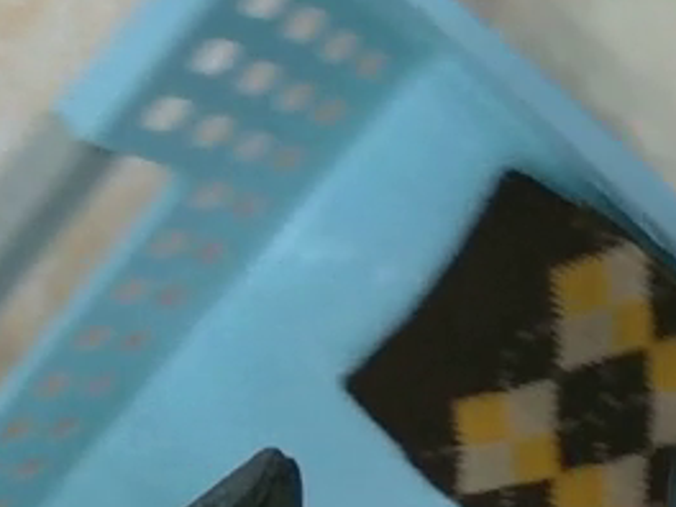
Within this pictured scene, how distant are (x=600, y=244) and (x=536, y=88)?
0.070m

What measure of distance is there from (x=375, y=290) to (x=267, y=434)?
46 mm

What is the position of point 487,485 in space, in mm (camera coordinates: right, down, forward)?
(35, 54, 255)

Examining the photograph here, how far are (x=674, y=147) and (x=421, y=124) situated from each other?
66 millimetres

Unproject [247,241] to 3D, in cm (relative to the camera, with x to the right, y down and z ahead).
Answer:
(-2.1, -0.3, 28.1)

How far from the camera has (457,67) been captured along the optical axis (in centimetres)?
26.6

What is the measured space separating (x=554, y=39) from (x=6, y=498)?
0.175 metres

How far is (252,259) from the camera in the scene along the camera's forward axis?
0.943ft

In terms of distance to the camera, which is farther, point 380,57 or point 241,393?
point 241,393

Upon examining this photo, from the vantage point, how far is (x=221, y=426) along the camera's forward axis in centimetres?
29.2

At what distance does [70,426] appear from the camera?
0.935 ft

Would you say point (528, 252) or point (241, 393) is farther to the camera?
point (241, 393)

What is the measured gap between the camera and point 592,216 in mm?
244

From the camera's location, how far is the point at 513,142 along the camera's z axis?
10.38 inches

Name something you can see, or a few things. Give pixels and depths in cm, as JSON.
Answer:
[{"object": "brown-diamond check sock", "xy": [597, 410], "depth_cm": 24.2}, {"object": "blue basket", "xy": [282, 334], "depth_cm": 28.7}]

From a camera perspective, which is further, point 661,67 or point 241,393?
point 241,393

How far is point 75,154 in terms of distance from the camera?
8.45 inches

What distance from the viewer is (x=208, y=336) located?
294mm
